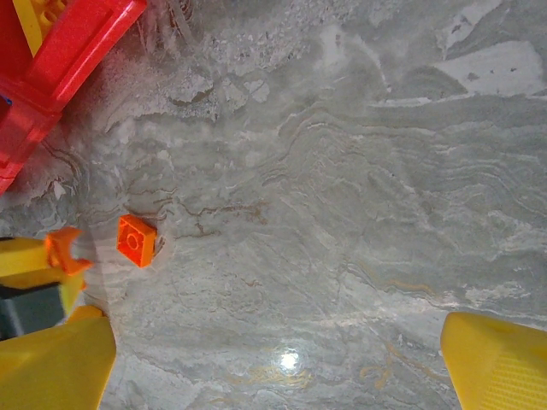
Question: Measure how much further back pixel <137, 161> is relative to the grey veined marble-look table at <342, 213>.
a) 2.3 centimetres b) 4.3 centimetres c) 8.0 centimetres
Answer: c

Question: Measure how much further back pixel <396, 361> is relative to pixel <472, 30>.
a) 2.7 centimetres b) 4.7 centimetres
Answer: b

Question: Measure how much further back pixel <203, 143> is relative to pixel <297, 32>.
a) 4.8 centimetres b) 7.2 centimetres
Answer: a

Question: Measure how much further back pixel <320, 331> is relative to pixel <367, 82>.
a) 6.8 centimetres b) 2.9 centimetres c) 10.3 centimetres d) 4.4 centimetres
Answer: d

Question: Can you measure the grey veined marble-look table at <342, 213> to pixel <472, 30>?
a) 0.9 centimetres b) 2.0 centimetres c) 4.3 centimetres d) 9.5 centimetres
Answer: d

